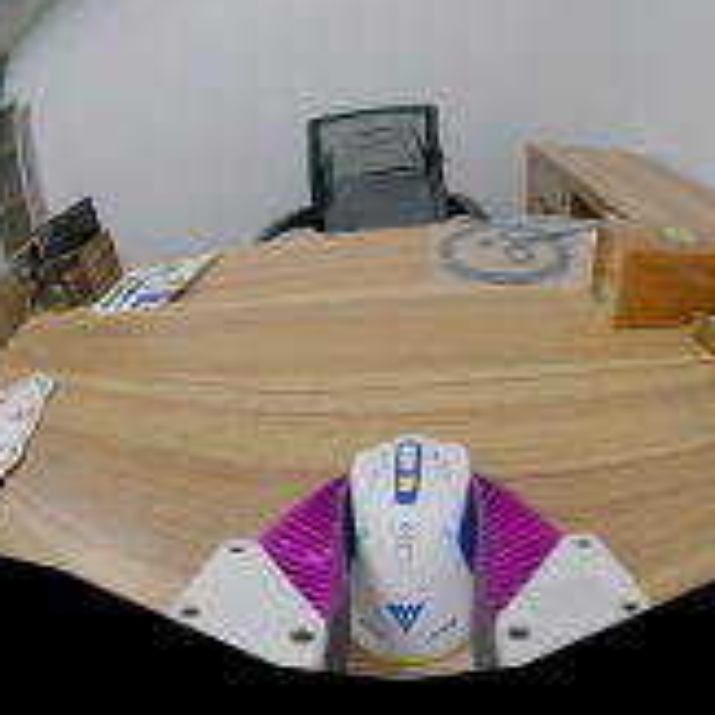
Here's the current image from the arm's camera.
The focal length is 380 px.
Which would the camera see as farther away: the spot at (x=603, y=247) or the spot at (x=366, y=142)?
the spot at (x=366, y=142)

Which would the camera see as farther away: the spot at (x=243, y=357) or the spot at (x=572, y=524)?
the spot at (x=243, y=357)

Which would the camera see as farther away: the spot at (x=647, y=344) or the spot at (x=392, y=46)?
the spot at (x=392, y=46)

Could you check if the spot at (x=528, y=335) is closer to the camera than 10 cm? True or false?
false

